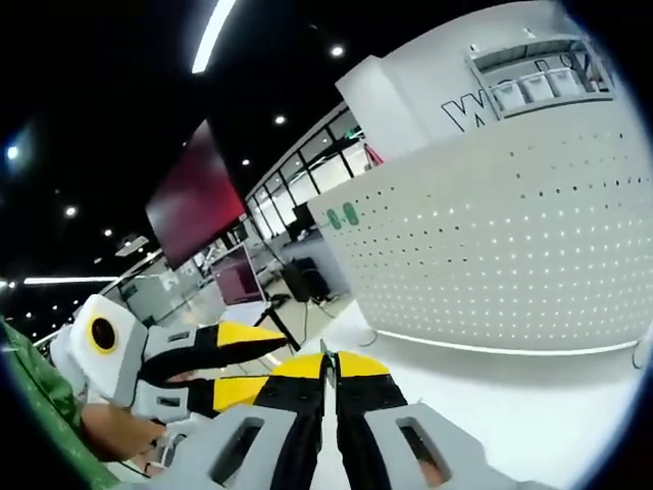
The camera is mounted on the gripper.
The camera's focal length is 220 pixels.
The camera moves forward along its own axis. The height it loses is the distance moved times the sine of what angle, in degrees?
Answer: 11
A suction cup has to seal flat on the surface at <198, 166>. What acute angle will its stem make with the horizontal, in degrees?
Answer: 1
